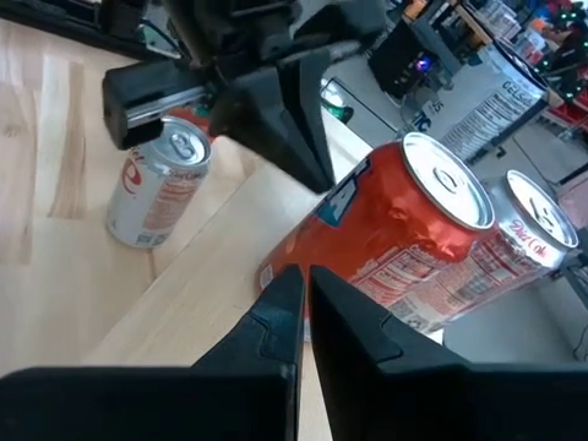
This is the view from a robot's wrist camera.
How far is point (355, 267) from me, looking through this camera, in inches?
7.3
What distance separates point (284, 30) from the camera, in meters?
0.227
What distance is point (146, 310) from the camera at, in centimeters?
19.4
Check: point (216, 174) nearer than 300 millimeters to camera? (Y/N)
N
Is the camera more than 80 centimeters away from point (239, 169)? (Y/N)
N
